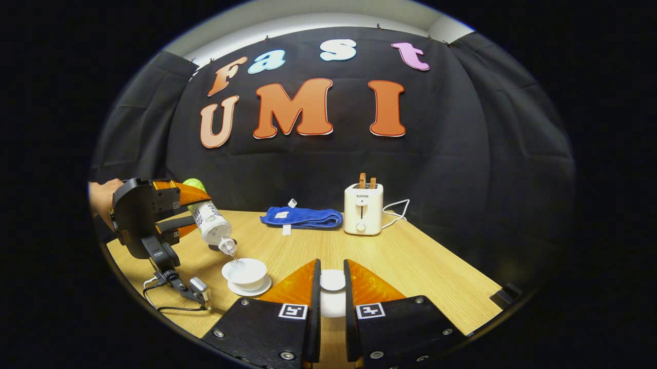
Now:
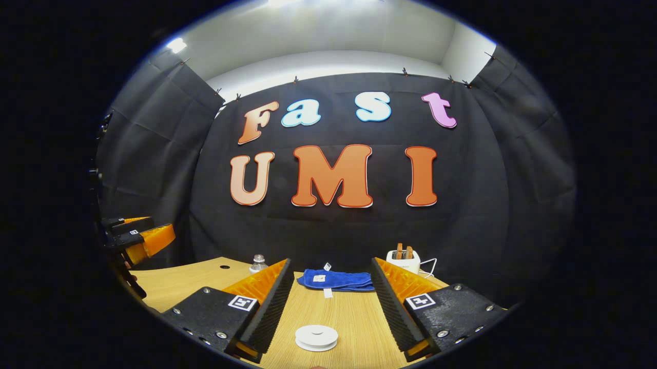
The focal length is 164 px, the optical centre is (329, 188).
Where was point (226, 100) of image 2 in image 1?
[199, 66]
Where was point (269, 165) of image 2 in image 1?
[234, 107]
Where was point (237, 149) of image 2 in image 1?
[207, 101]
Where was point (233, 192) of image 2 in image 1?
[203, 138]
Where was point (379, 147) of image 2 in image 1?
[340, 80]
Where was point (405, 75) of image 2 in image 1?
[378, 29]
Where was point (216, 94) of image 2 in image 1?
[190, 63]
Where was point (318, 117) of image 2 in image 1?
[282, 61]
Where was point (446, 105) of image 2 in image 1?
[419, 53]
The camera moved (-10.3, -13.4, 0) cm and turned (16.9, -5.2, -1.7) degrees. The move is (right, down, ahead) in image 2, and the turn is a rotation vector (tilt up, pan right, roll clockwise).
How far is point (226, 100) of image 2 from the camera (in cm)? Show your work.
Match in image 1: (199, 66)
Lens distortion: too large to triangulate
Depth by eye ≈ 106.6 cm
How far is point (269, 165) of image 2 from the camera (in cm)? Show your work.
Match in image 1: (234, 107)
Lens distortion: too large to triangulate
Depth by eye ≈ 78.4 cm
